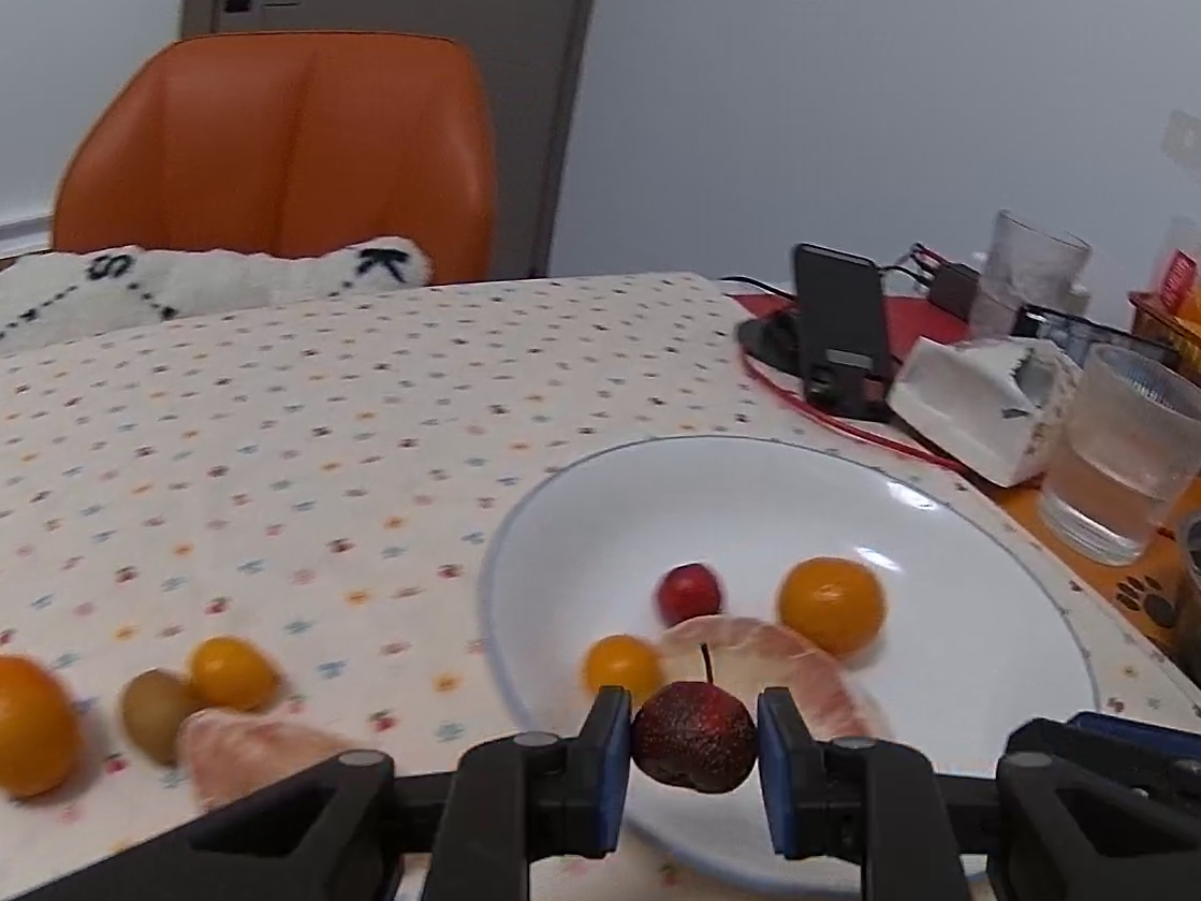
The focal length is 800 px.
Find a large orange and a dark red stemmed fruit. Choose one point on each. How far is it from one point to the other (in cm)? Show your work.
Large orange: at (834, 601), depth ≈ 26.4 cm
Dark red stemmed fruit: at (691, 592), depth ≈ 26.9 cm
Gap in the image plane ≈ 4.8 cm
Depth gap = 26.9 - 26.4 = 0.5 cm
Straight-line distance = √(gap in the image plane² + depth gap²) = √(4.8² + 0.5²) = 4.8 cm
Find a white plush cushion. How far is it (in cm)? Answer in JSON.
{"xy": [41, 301], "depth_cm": 52.5}
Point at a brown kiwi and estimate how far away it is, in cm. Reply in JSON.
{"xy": [155, 702], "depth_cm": 18.4}
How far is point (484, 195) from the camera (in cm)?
65.1
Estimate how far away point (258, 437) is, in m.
0.331
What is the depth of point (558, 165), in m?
1.739
